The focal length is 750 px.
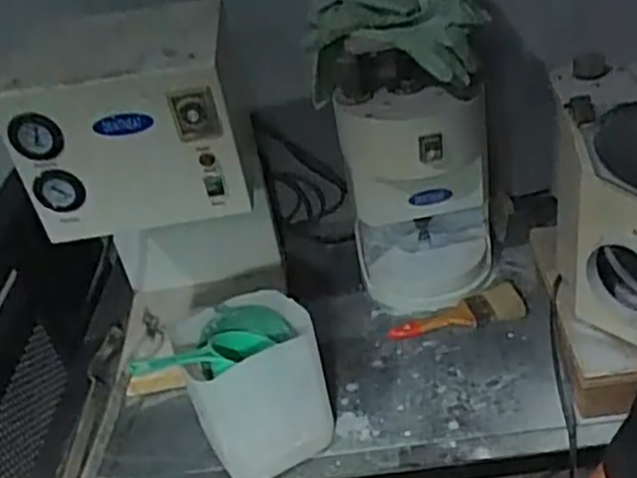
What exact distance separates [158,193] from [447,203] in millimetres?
404

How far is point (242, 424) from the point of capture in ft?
2.781

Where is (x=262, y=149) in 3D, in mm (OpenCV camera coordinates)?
(-85, -138, 1210)

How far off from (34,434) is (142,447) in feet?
1.441

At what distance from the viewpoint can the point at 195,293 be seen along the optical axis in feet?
3.918

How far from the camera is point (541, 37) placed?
111.2 cm

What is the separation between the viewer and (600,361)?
864mm

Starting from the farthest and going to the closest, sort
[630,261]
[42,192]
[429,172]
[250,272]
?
[250,272] > [429,172] > [42,192] > [630,261]

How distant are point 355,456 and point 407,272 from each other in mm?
331

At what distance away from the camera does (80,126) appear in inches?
33.25

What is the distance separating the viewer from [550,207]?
1283mm

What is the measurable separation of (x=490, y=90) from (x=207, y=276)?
49.8cm

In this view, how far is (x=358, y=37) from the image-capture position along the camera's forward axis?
966mm

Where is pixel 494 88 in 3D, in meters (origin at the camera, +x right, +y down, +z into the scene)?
(0.251, -0.213, 1.072)

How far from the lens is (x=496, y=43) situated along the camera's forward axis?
3.319ft

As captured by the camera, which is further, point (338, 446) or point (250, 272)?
point (250, 272)

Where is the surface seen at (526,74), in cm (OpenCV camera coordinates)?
(31.8, -25.1, 114.6)

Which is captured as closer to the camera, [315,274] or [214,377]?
[214,377]

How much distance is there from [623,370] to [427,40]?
47.3 cm

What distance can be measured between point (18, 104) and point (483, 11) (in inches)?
21.50

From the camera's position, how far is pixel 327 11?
104.3 centimetres

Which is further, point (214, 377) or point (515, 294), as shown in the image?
point (515, 294)

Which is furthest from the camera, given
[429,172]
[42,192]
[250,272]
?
[250,272]
